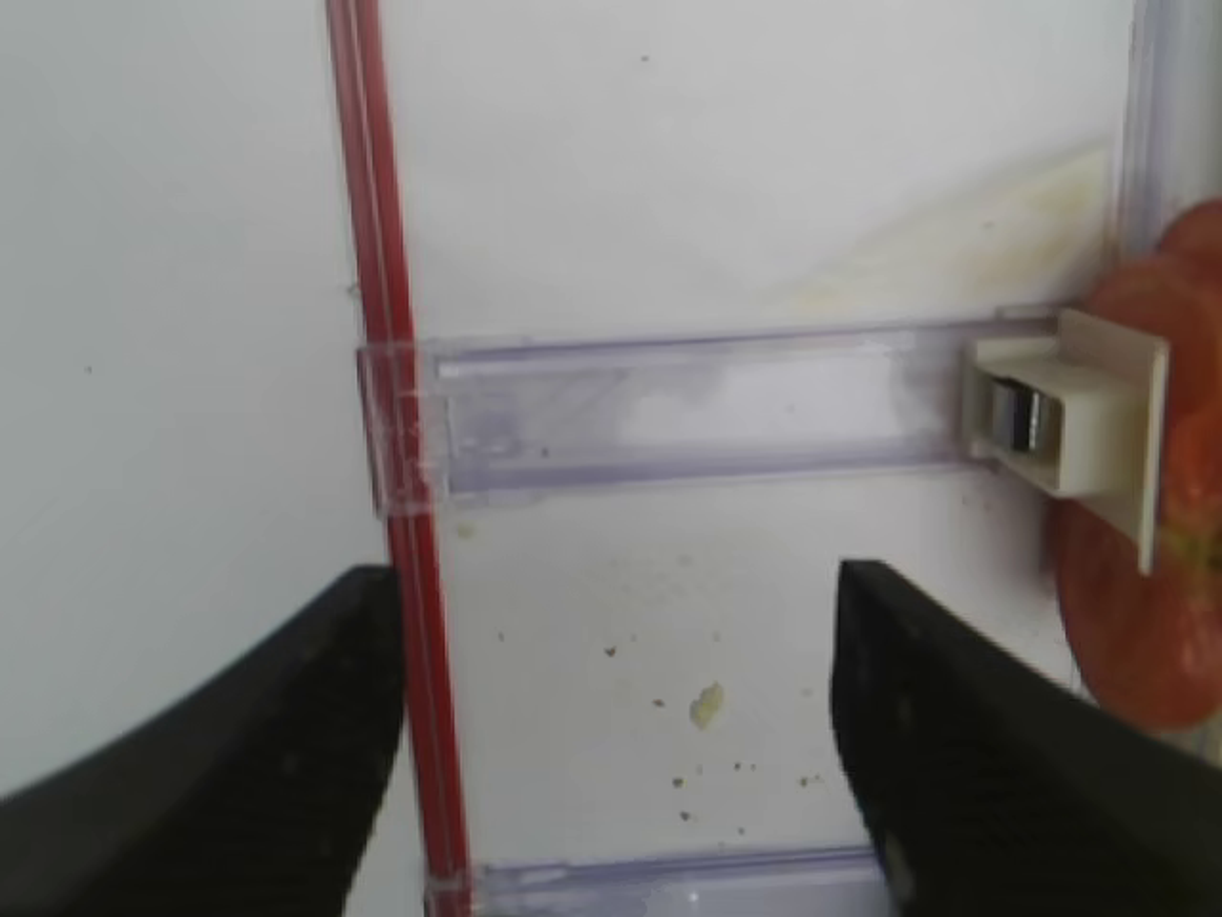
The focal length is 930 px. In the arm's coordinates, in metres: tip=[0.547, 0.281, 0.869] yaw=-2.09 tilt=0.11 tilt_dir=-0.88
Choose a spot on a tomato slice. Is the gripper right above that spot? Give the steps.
Tomato slice: pixel (1142, 635)
Going straight down, the gripper lands at: (596, 422)
Error right in the image ≈ 0.105 m
Error up in the image ≈ -0.031 m
Image right, in the arm's axes = (cos(yaw), sin(yaw)) = (cos(-2.09), sin(-2.09)) = (-0.496, -0.868)
Image up, in the arm's axes = (-sin(yaw), cos(yaw)) = (0.868, -0.496)
Move = error right × image right + error up × image up = 0.105 × (-0.496, -0.868) + (-0.031) × (0.868, -0.496) = (-0.079, -0.076) m
New position = tip + move = (0.547, 0.281) + (-0.079, -0.076) = (0.468, 0.205) m
Distance to move = √((-0.079)² + (-0.076)²) = 0.110 m
Lined up (within 0.02 m)? 0.110 ≥ 0.02, so no
